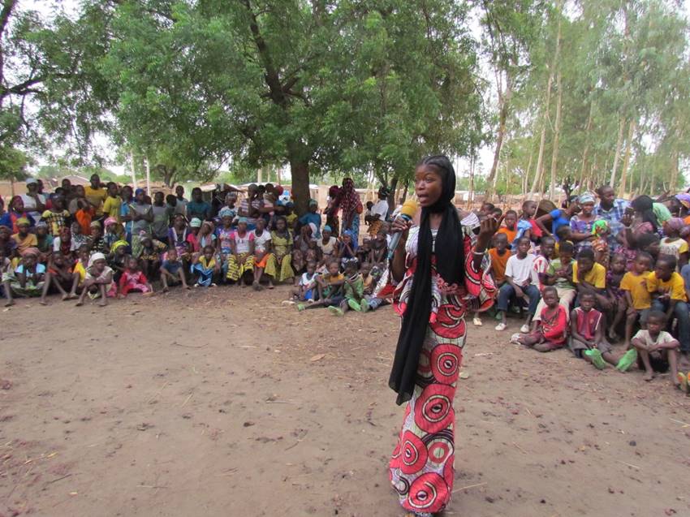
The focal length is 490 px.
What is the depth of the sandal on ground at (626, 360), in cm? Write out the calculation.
Edge pixels: (636, 350), (617, 370)
Real size ≈ 26.2 cm
Size in the image = √((636 − 617)² + (370 − 350)²) = 28 px
Depth = focal length × real size ÷ size in the image = 490 × 26.2 ÷ 28 = 458.5 cm
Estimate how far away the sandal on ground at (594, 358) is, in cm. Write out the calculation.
Edge pixels: (584, 349), (605, 368)
Real size ≈ 26.8 cm
Size in the image = √((605 − 584)² + (368 − 349)²) = 28 px
Depth = focal length × real size ÷ size in the image = 490 × 26.8 ÷ 28 = 469.0 cm
